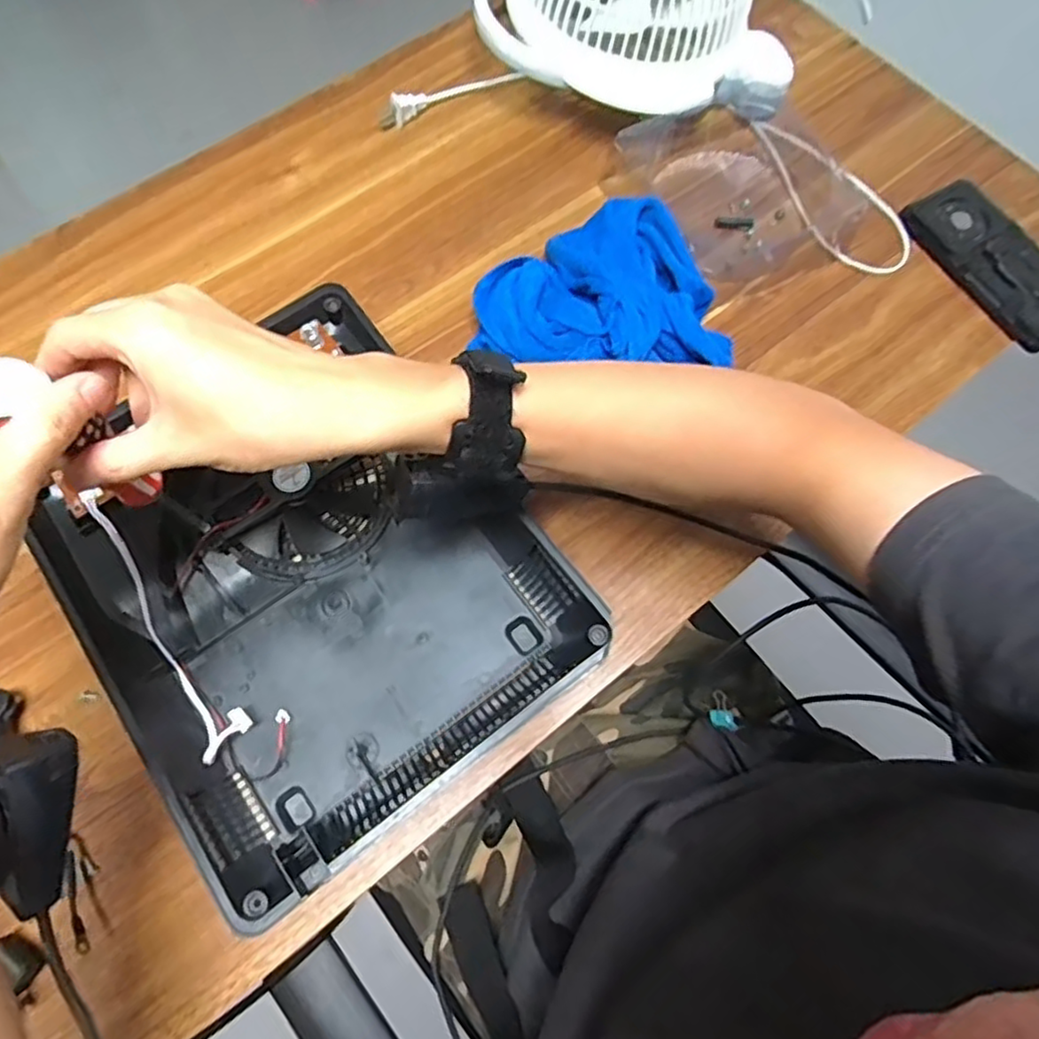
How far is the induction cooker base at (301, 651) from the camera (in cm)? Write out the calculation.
Edges: (48, 495), (273, 926)
True size ≈ 32.9 cm
Apparent size = √((273 − 48)² + (926 − 495)²) = 486 px
Focal length ≈ 670 px
Depth = focal length × true size / apparent size = 670 × 32.9 / 486 = 45.4 cm
